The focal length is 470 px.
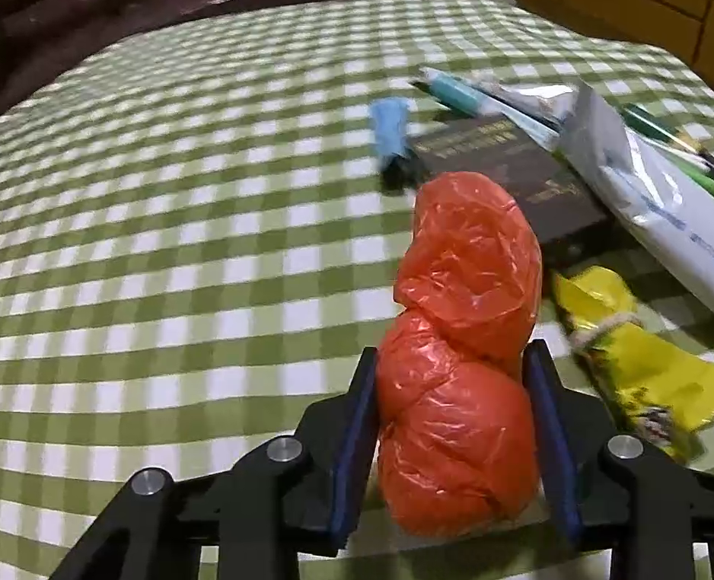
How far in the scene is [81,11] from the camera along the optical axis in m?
1.450

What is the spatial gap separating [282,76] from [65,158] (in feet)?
0.592

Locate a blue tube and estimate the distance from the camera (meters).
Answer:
(390, 125), 0.229 meters

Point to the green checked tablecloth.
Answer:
(142, 266)

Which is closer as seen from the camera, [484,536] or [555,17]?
[484,536]

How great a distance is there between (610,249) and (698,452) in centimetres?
8.9

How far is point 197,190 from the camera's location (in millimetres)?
240

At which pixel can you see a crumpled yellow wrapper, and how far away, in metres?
(645, 373), 0.116 metres

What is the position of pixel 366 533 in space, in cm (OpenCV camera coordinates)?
(0.0, 7.0, 12.2)

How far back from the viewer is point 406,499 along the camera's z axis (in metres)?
0.093

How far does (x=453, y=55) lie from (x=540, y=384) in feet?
0.892

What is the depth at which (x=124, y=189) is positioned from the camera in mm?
253

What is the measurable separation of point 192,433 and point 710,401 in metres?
0.158

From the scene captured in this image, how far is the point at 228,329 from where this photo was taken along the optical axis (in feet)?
0.585

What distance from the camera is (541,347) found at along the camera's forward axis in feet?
0.349

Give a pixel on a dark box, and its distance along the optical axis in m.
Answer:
[523,175], 0.176 m

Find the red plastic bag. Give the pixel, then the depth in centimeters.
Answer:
(466,342), 10.4 centimeters

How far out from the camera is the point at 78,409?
0.538ft

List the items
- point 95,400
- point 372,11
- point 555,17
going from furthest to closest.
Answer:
point 555,17
point 372,11
point 95,400

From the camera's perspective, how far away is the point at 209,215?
0.224m

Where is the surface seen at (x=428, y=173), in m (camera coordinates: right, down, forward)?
(0.029, -0.047, 0.186)

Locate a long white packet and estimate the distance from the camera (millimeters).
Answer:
[660,205], 139 millimeters

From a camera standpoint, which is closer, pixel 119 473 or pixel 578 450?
pixel 578 450
